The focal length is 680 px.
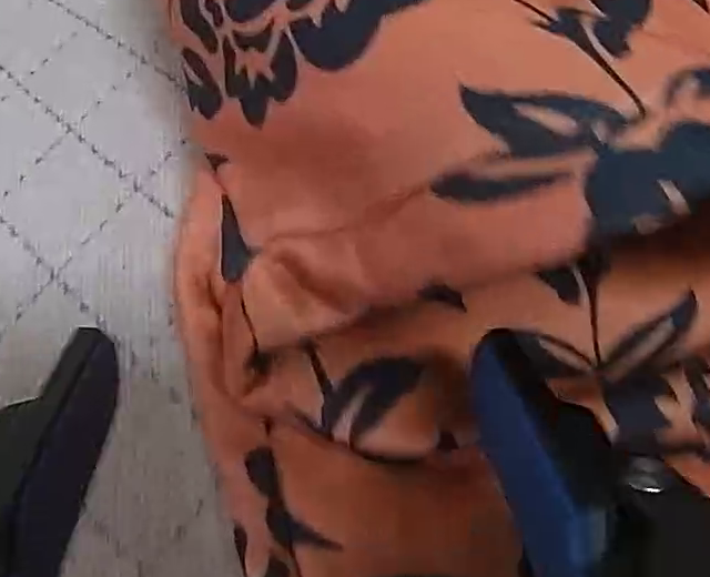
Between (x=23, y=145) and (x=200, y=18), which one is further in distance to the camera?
(x=23, y=145)

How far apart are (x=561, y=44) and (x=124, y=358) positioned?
0.406ft

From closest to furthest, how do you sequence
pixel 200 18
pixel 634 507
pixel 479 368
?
pixel 634 507
pixel 479 368
pixel 200 18

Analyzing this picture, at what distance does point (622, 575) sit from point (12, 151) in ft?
0.66

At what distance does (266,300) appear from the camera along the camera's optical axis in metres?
0.14

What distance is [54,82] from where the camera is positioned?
0.21 m

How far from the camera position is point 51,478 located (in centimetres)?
8.5

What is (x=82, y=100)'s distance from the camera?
0.20m

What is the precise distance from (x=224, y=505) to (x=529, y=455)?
0.08 metres

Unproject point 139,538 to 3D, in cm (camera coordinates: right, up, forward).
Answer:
(-4.6, -5.8, 14.3)

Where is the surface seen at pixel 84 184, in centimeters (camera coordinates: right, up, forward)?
(-7.8, 2.8, 18.7)

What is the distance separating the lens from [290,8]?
0.472ft

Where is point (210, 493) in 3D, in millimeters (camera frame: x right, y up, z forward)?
(-31, -47, 148)

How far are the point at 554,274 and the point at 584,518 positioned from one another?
56 mm

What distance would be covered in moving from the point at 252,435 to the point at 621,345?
0.08m

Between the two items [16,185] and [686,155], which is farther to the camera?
[16,185]

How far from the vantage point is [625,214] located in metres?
0.12

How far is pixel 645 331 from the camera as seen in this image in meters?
0.12

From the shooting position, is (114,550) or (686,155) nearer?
(686,155)

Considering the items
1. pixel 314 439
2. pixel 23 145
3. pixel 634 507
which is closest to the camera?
pixel 634 507

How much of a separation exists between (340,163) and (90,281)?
3.14 inches

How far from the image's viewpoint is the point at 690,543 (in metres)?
0.07

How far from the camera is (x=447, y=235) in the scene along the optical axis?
123mm
